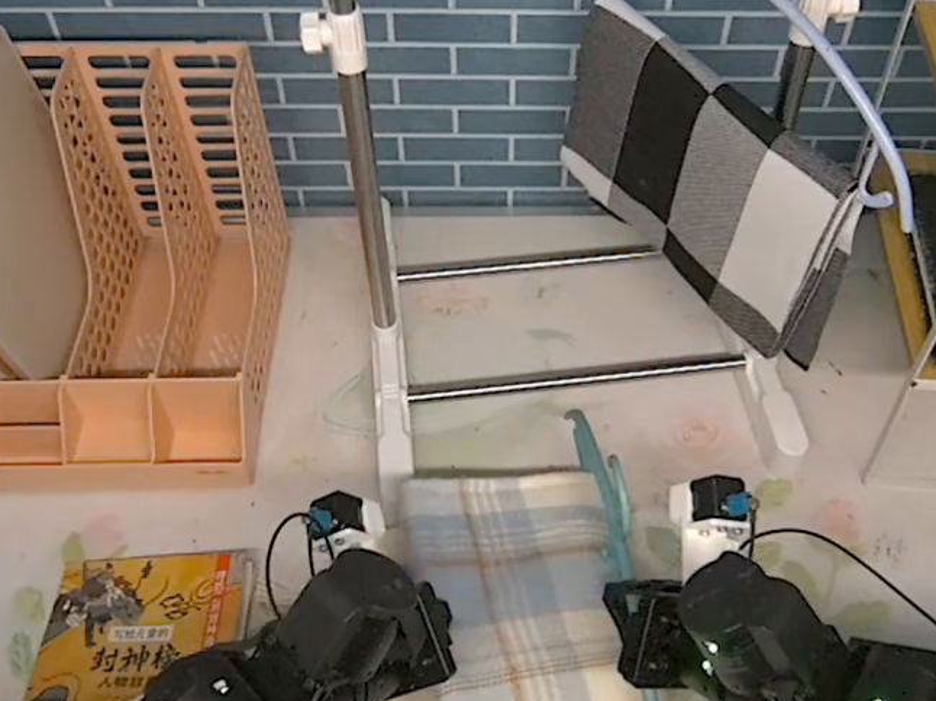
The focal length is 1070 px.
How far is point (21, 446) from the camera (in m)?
0.98
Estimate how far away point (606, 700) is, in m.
0.81
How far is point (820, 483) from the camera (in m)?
1.02
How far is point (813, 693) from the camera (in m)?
0.61
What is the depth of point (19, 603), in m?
0.94
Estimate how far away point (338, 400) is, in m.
1.07
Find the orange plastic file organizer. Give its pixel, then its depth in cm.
(177, 268), 104.2 cm
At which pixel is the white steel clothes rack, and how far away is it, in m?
(390, 385), 1.032 m
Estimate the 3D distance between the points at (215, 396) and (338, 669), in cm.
42.6
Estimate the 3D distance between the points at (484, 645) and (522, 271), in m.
0.45
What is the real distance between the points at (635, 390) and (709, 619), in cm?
47.0
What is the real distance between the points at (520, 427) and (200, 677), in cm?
48.9
